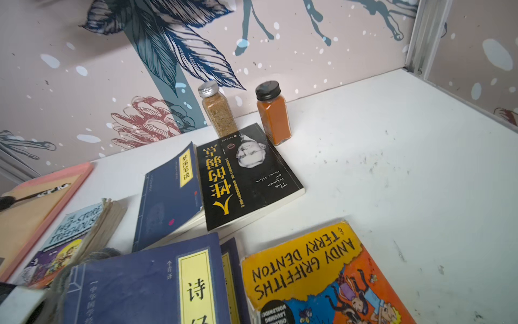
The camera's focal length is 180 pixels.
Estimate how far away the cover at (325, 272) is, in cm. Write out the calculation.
Actual size ≈ 13.9 cm
Opposite edges: (243, 272), (381, 272)
Apparent size = 381 − 243 = 138 px
Distance = focal length × actual size / apparent size = 180 × 13.9 / 138 = 18.1 cm
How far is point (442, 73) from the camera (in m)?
0.392
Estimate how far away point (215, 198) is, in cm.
29.5
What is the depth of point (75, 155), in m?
0.596
